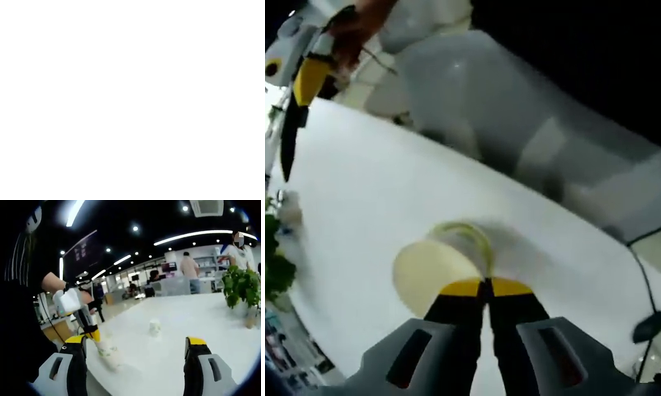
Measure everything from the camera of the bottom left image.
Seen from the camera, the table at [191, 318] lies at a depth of 46 cm.
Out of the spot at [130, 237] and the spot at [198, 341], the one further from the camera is the spot at [130, 237].
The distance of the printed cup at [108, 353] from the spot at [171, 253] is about 561 cm.
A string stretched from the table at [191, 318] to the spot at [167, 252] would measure 530 cm.
